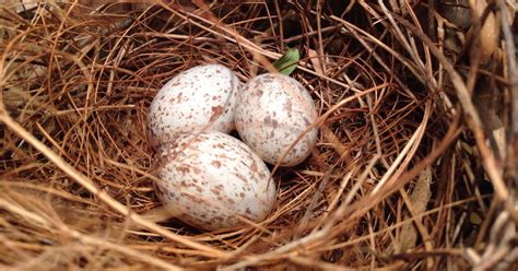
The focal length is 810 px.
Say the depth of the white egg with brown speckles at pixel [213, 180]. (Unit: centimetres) 15.3
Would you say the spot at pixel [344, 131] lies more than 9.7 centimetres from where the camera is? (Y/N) Y
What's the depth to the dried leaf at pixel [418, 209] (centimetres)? 14.8
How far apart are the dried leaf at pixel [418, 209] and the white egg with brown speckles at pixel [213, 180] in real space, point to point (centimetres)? 3.8
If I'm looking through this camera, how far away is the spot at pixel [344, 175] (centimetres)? 16.6
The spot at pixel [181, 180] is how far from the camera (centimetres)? 15.4
